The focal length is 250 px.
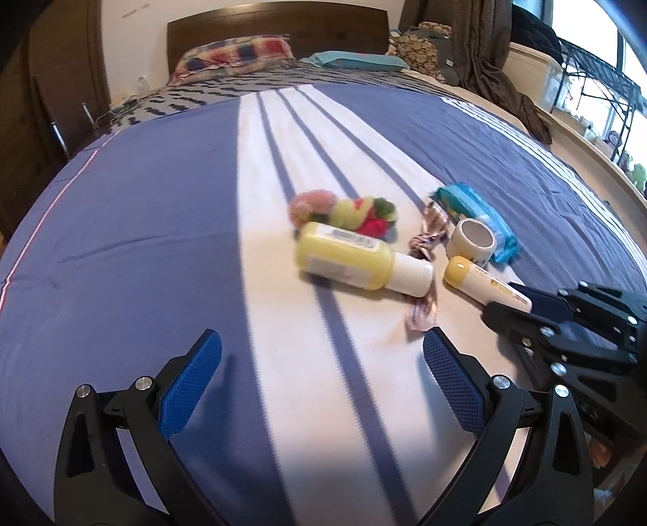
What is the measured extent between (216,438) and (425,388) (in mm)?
107

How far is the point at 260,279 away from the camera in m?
0.15

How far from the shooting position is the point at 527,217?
0.21m

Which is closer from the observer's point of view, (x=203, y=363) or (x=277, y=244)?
(x=203, y=363)

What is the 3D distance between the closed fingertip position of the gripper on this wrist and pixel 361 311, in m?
0.03

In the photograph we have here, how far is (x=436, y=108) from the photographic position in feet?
1.69

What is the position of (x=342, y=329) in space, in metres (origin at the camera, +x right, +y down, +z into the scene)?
(0.010, 0.037, 0.133)

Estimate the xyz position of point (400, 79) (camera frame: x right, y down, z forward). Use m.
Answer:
(0.362, -0.862, 0.916)

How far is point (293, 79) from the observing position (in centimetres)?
71.9

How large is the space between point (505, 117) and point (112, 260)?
4.135ft

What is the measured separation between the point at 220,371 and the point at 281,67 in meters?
1.34

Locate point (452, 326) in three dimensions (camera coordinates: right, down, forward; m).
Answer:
(0.076, 0.039, 0.132)

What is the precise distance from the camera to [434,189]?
22.4 cm

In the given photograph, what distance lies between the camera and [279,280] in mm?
154

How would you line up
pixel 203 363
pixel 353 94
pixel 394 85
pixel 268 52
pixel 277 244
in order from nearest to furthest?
1. pixel 203 363
2. pixel 277 244
3. pixel 353 94
4. pixel 394 85
5. pixel 268 52

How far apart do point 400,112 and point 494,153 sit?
0.663ft

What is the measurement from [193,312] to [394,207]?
151 mm

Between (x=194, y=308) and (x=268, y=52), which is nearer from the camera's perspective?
(x=194, y=308)

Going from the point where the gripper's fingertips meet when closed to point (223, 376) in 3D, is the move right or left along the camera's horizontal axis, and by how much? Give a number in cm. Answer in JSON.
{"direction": "left", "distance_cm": 5.2}

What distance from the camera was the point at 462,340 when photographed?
12.5 cm

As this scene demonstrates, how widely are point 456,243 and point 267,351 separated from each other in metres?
0.14

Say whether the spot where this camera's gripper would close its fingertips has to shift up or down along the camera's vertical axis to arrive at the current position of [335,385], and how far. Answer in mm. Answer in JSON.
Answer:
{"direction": "down", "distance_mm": 26}

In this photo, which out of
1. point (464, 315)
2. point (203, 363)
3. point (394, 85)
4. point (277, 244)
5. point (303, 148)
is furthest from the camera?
point (394, 85)

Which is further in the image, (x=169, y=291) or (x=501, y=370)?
(x=169, y=291)

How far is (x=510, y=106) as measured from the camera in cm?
76.1

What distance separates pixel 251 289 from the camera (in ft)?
0.49

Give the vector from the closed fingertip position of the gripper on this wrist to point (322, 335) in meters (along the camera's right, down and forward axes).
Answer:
(-0.001, 0.005, 0.000)
